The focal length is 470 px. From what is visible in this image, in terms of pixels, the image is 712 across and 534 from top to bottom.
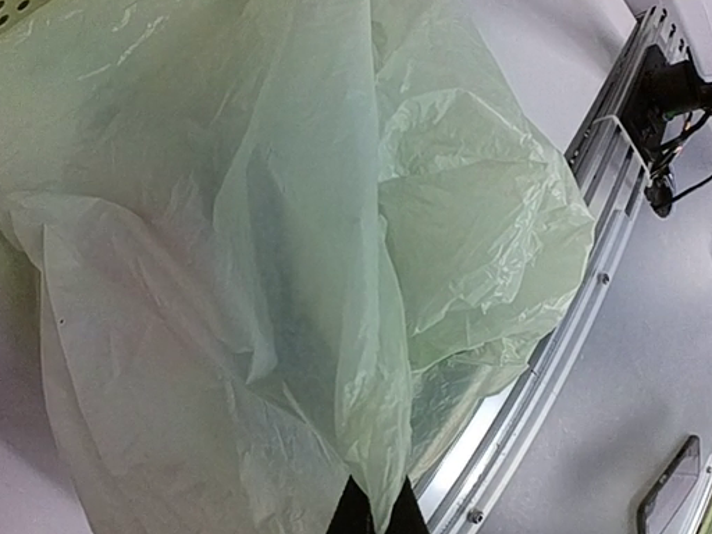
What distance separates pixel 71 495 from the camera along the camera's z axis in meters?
0.21

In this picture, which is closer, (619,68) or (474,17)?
(474,17)

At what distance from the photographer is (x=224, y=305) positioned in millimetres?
246

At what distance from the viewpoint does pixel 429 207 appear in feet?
0.82

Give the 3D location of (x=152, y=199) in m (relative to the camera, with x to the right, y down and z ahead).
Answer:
(-0.113, -0.036, 0.245)

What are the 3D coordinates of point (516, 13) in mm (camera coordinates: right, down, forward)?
(155, -246, 396)

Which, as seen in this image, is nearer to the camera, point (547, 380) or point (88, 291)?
point (88, 291)

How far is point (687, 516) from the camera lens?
502mm

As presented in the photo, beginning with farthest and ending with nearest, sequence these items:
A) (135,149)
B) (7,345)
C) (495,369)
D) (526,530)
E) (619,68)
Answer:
(619,68), (526,530), (495,369), (135,149), (7,345)

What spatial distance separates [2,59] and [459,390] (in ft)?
1.17

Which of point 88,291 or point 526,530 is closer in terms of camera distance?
point 88,291

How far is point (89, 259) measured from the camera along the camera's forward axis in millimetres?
224

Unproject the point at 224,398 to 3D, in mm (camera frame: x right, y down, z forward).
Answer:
(-73, 73, 249)

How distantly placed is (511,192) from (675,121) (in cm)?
44.5

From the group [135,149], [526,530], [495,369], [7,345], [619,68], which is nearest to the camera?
[7,345]

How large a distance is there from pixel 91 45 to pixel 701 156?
751 mm

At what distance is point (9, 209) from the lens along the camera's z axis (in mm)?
210

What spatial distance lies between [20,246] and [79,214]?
0.136ft

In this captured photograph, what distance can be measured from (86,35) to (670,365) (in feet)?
2.10

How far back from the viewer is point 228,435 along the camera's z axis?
0.24m

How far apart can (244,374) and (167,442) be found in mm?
58

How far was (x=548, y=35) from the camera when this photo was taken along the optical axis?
0.42 meters

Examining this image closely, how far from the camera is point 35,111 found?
22.0 cm
